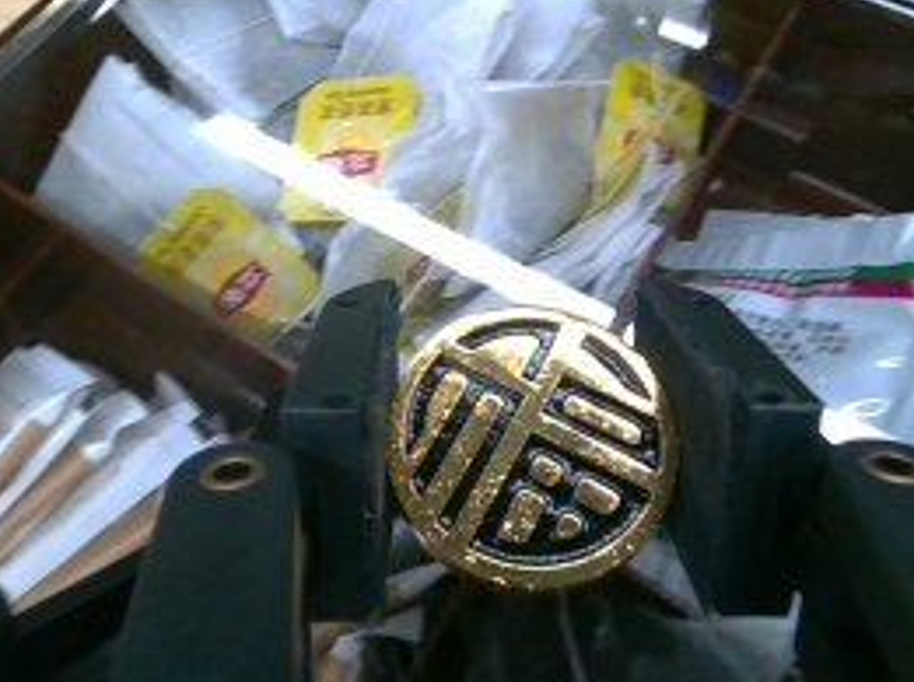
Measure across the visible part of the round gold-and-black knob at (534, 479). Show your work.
Physical size: about 3.2 cm
Edges: (534, 309), (534, 589)
Size in the image = 589 - 309 = 280 px
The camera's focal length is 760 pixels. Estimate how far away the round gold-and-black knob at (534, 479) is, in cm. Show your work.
Depth = focal length * physical size / size in the image = 760 * 3.2 / 280 = 8.7 cm
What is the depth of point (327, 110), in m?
0.160
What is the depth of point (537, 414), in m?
0.087
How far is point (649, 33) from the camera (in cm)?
17.5
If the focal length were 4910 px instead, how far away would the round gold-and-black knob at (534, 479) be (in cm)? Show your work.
Depth = focal length * physical size / size in the image = 4910 * 3.2 / 280 = 56.1 cm
